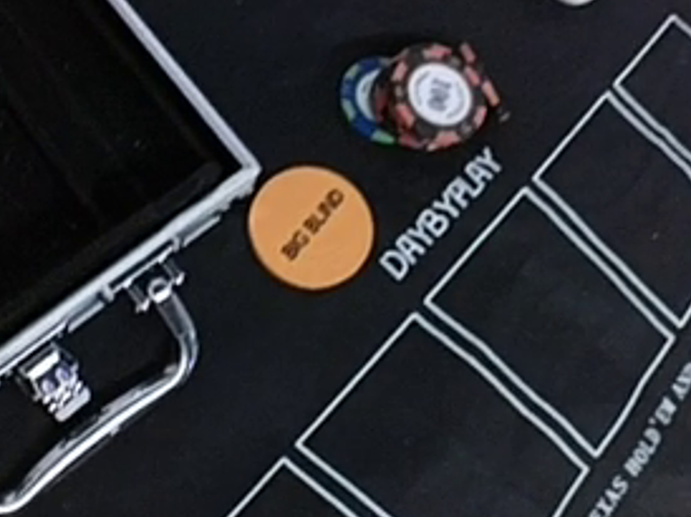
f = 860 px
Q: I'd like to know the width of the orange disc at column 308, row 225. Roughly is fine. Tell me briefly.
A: Around 48mm, I'd say.
